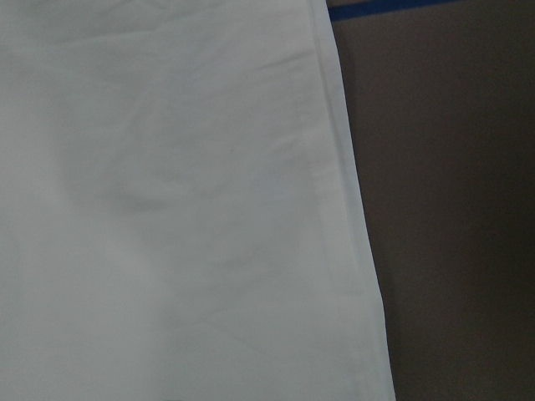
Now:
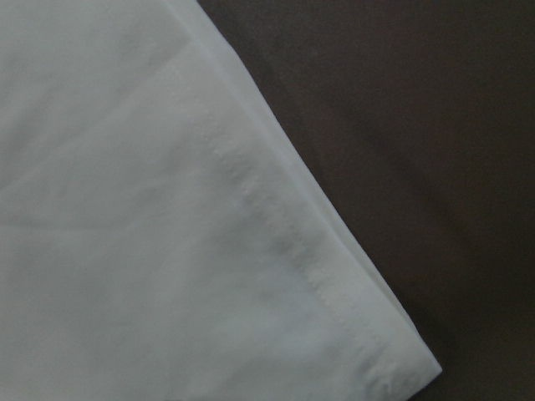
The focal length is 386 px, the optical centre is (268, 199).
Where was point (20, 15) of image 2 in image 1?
[272, 229]
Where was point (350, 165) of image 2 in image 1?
[417, 387]
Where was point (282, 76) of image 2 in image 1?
[402, 323]
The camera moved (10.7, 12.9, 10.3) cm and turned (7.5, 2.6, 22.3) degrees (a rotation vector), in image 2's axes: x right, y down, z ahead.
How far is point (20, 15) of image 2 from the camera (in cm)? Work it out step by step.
In image 1: (272, 229)
Lens distortion: small
With the camera's turn undone = (272, 229) rotated by (-7.5, -2.6, -22.3) degrees = (276, 279)
Disparity in y = 279 - 15 = 264 px
Pixels from centre = 279 - 199 = 80 px
Depth = (focal length · move down - pixels from centre · move ahead) / disparity = (386 · 12.9 - 80 · 10.3) / 264 = (4979.4 - 824) / 264 = 4155.4 / 264 = 15.7 cm
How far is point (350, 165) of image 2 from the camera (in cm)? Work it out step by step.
In image 1: (417, 387)
Lens distortion: small
With the camera's turn undone = (417, 387) rotated by (-7.5, -2.6, -22.3) degrees = (479, 375)
Disparity in y = 375 - 165 = 210 px
Pixels from centre = 375 - 199 = 176 px
Depth = (focal length · move down - pixels from centre · move ahead) / disparity = (386 · 12.9 - 176 · 10.3) / 210 = (4979.4 - 1812.8) / 210 = 3166.6 / 210 = 15.1 cm
